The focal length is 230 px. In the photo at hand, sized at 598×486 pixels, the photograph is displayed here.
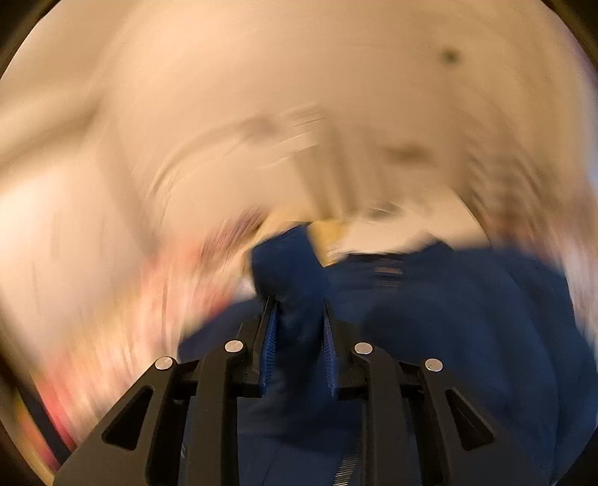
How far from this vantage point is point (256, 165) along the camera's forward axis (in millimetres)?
675

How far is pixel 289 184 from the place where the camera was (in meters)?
0.707

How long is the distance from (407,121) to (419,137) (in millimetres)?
63

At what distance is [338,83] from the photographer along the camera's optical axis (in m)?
0.528

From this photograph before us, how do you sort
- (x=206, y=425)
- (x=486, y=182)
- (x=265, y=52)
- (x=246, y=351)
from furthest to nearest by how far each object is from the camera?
(x=486, y=182)
(x=265, y=52)
(x=246, y=351)
(x=206, y=425)

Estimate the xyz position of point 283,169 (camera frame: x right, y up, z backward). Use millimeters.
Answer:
(-53, 241, -680)

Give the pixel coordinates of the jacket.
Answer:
(295, 269)

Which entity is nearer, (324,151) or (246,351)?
(246,351)

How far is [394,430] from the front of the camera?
0.140 feet

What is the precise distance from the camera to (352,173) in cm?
67.9

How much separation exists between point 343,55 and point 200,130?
0.485 m

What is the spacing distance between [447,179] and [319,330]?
30.52 inches

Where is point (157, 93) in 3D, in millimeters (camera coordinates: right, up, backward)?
(-476, 512, -529)

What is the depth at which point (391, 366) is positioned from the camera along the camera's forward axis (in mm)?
68

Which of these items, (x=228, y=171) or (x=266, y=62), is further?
(x=228, y=171)

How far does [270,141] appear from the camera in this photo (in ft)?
2.074

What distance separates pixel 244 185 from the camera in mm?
711

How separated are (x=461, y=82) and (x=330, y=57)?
0.428 m
